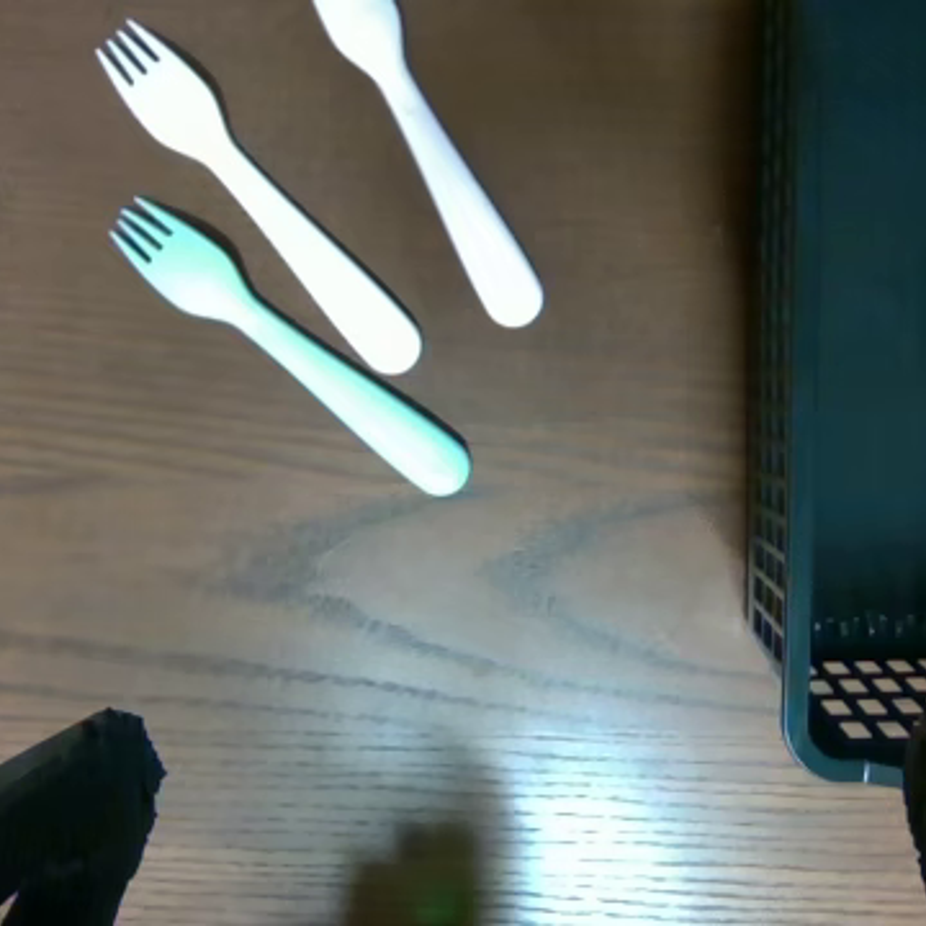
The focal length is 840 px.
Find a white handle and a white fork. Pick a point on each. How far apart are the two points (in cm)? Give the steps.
White handle: pixel (374, 322), depth ≈ 30.8 cm
White fork: pixel (168, 99), depth ≈ 29.7 cm
Gap in the image plane ≈ 10.7 cm
Depth gap = 30.8 - 29.7 = 1.1 cm
Distance = sqrt(gap in the image plane^2 + depth gap^2) = sqrt(10.7^2 + 1.1^2) = 10.8 cm
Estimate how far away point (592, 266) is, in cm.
31.3
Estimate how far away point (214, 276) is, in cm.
30.1
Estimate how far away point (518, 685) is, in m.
0.326
